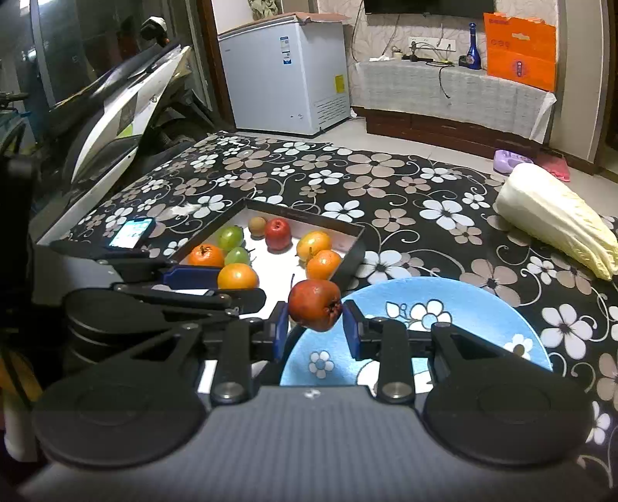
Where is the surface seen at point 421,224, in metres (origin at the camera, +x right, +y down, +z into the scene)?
(0.137, -0.016, 0.349)

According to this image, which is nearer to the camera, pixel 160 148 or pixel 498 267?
pixel 498 267

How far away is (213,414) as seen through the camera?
0.156ft

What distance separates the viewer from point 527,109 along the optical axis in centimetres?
111.4

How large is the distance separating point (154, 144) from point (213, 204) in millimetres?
954

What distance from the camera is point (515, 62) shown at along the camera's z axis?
102.0 centimetres

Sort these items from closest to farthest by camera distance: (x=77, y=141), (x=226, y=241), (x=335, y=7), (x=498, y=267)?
(x=498, y=267)
(x=226, y=241)
(x=77, y=141)
(x=335, y=7)

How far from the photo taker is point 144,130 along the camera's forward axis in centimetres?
100.6

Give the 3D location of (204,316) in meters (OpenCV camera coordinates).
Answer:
(-0.053, 0.038, 0.129)

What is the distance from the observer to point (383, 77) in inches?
60.81

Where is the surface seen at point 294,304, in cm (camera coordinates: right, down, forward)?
(-0.9, 3.3, 13.9)

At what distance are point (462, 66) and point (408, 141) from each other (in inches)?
26.00

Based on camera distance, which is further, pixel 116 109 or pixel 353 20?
pixel 353 20

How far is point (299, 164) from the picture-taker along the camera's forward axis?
53.3cm

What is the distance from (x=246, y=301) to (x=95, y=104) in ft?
3.858

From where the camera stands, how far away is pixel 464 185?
41.1 centimetres

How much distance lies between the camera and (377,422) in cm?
4.7

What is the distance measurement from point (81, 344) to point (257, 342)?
0.240 ft

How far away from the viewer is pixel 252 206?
1.215 ft

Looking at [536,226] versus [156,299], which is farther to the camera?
[536,226]

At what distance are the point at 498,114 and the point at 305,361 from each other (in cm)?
166.9

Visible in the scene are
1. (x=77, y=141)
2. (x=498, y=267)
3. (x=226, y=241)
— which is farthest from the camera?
(x=77, y=141)

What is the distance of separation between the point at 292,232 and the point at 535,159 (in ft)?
5.388
